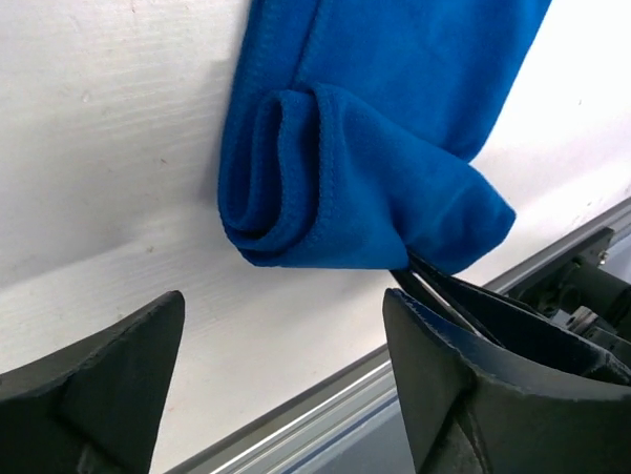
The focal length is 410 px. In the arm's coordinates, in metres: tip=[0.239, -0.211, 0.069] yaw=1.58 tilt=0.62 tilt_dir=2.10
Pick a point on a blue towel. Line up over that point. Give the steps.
Blue towel: pixel (376, 74)
Going straight down, the gripper lands at: (240, 243)
Error right in the image ≈ 0.076 m
Error up in the image ≈ 0.061 m
Image right, in the arm's axes = (cos(yaw), sin(yaw)) = (cos(1.58), sin(1.58)) = (-0.009, 1.000)
Image up, in the arm's axes = (-sin(yaw), cos(yaw)) = (-1.000, -0.009)
Move = error right * image right + error up * image up = 0.076 * (-0.009, 1.000) + 0.061 * (-1.000, -0.009) = (-0.062, 0.075) m
Target = tip + move = (0.239, -0.211) + (-0.062, 0.075) = (0.177, -0.136) m
Distance to move = sqrt((-0.062)^2 + 0.075^2) = 0.097 m
Lined up before moving (within 0.02 m)? 0.097 >= 0.02, so no
